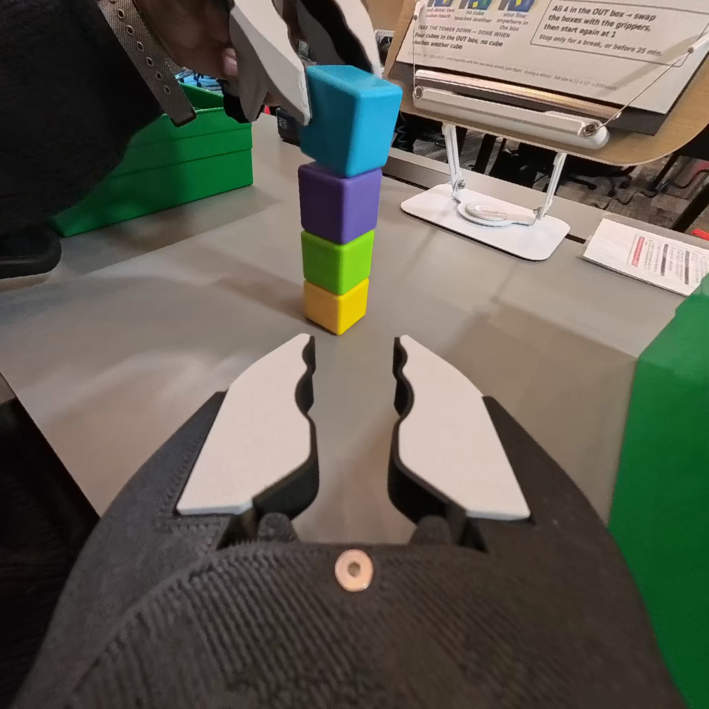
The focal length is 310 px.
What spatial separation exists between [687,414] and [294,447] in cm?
20.5

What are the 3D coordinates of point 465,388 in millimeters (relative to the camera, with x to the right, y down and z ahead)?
(35, 11, 98)

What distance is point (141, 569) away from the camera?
0.176 feet

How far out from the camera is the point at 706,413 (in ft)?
0.471

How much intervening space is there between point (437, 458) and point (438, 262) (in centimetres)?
34.6

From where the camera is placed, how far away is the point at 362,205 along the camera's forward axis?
0.205 meters

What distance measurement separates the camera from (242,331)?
27.2 cm

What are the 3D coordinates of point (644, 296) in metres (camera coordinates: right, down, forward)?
(0.339, -0.067, 0.359)

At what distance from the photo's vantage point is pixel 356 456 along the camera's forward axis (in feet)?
0.663

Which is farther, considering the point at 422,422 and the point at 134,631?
the point at 422,422

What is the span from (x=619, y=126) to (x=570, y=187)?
3.397 metres

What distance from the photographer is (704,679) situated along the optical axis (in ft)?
0.277

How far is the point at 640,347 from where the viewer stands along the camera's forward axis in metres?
0.297

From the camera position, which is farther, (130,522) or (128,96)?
(128,96)

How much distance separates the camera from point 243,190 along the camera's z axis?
1.584 ft

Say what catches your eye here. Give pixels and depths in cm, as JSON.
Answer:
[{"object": "purple cube", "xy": [339, 202], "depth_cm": 19.3}]

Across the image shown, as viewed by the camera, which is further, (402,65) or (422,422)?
(402,65)

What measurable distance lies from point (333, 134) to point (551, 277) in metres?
0.324
